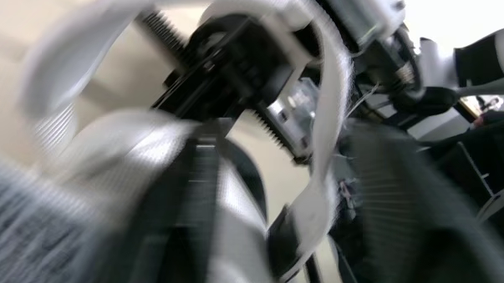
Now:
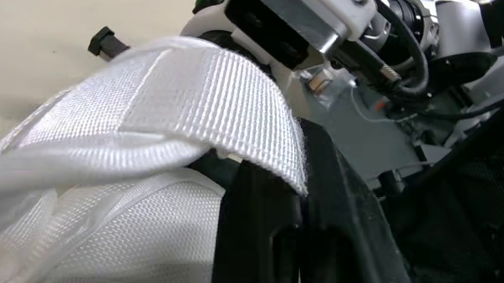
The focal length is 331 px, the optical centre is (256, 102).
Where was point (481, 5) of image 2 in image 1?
[455, 49]
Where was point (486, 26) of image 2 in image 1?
[457, 67]
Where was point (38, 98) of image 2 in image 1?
hidden
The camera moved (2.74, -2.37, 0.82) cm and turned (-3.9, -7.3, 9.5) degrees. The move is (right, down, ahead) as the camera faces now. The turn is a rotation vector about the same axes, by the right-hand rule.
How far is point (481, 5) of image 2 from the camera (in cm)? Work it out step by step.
Match in image 1: (455, 49)
Lens distortion: small
Without the rotation = (455, 49) rotated by (3.9, 7.3, -9.5) degrees = (506, -20)
Parallax in x = 506 - 481 = 25 px
Pixels from centre = 506 - 256 = 250 px
Depth = (focal length * move right - pixels from centre * move ahead) / parallax = (331 * 2.74 - 250 * 0.82) / 25 = (906.94 - 205) / 25 = 701.94 / 25 = 28.1 cm
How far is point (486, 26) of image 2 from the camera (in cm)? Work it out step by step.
Match in image 1: (457, 67)
Lens distortion: small
Without the rotation = (457, 67) rotated by (3.9, 7.3, -9.5) degrees = (511, 0)
Parallax in y = 0 - 26 = -26 px
Pixels from centre = 0 - 102 = -102 px
Depth = (focal length * move down - pixels from centre * move ahead) / parallax = (331 * (-2.37) - (-102) * 0.82) / (-26) = (-784.47 - (-83.64)) / (-26) = -700.83 / (-26) = 27.0 cm
